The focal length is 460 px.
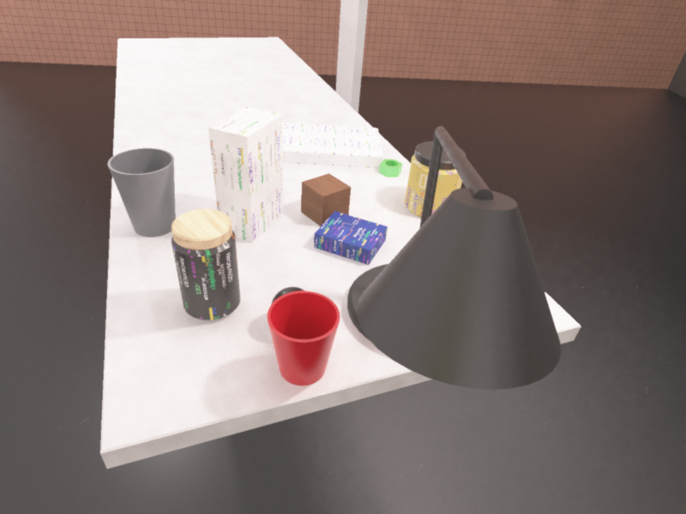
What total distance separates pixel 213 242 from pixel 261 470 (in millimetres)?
824

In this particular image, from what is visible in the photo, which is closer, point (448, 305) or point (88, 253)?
point (448, 305)

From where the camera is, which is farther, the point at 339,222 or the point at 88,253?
the point at 88,253

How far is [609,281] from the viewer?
5.982 ft

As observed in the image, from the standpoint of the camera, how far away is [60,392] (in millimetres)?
1257

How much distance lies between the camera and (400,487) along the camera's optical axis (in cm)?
111.3

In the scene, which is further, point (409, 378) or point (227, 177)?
point (227, 177)

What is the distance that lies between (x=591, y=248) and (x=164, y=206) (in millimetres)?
1881

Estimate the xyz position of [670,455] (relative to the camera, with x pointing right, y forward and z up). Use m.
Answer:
(0.867, 1.230, -0.526)

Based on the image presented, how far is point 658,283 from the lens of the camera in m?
1.83

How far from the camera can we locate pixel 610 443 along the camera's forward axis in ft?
4.09

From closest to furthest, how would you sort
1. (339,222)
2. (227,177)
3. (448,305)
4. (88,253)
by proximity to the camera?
(448,305) < (227,177) < (339,222) < (88,253)

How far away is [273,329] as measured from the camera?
1.471 ft

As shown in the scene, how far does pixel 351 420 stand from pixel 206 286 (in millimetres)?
851

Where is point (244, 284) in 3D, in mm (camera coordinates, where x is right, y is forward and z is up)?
(-131, 618, -37)

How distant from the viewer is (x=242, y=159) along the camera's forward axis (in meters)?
0.62

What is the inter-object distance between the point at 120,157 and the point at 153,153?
4.4 centimetres

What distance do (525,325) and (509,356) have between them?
0.070 feet

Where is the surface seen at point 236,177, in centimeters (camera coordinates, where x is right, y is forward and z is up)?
(-14.7, 63.9, 10.9)

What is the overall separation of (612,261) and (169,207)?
1.87 m

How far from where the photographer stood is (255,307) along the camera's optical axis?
58.6 cm

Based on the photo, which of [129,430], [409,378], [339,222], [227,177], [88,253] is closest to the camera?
[129,430]

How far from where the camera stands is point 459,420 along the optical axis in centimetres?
127.3
